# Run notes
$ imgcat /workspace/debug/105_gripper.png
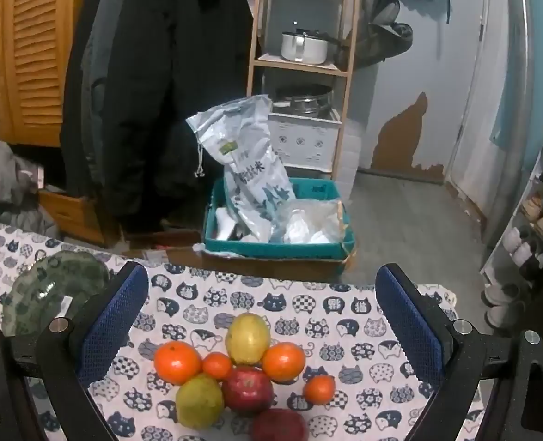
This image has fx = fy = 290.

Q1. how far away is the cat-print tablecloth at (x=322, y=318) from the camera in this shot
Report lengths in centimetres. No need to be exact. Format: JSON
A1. {"answer_cm": 47}

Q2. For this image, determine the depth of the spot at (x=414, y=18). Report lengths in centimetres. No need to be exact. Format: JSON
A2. {"answer_cm": 114}

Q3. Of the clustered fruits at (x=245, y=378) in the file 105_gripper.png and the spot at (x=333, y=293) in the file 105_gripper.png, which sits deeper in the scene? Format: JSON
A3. {"answer": "spot at (x=333, y=293) in the file 105_gripper.png"}

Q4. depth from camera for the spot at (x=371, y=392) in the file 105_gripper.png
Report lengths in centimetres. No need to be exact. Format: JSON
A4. {"answer_cm": 36}

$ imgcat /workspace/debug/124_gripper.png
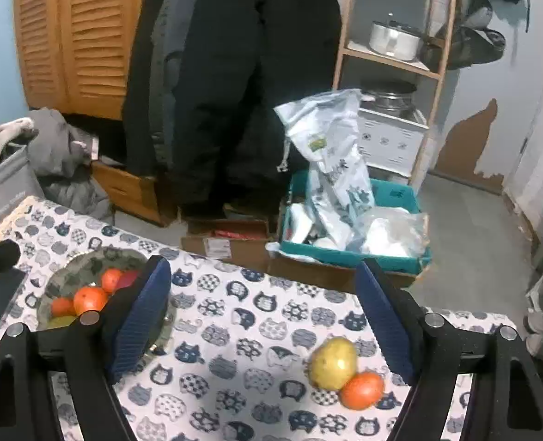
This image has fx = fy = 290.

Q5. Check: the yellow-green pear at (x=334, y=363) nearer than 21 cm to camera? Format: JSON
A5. {"answer": false}

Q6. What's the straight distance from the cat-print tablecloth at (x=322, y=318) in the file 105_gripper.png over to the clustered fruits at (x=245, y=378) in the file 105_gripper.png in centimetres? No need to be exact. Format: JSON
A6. {"answer_cm": 19}

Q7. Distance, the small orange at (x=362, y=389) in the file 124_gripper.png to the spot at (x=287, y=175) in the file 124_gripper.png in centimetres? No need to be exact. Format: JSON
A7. {"answer_cm": 53}

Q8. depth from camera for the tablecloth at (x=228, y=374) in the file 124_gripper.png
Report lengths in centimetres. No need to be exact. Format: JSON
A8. {"answer_cm": 36}

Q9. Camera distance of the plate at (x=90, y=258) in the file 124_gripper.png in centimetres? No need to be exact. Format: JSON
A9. {"answer_cm": 47}

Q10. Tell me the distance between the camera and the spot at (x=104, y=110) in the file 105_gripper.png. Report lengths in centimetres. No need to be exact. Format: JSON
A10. {"answer_cm": 56}

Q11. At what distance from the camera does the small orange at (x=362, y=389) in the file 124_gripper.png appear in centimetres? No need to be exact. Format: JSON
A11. {"answer_cm": 32}

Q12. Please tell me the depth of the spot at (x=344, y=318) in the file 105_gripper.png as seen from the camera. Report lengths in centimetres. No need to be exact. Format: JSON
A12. {"answer_cm": 47}

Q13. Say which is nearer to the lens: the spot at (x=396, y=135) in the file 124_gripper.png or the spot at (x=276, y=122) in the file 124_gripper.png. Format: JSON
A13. {"answer": "spot at (x=276, y=122) in the file 124_gripper.png"}

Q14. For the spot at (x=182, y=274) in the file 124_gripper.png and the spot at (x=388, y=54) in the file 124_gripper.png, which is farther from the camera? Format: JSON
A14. {"answer": "spot at (x=388, y=54) in the file 124_gripper.png"}

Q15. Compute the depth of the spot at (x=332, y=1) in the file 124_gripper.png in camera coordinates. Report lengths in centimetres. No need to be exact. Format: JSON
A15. {"answer_cm": 68}

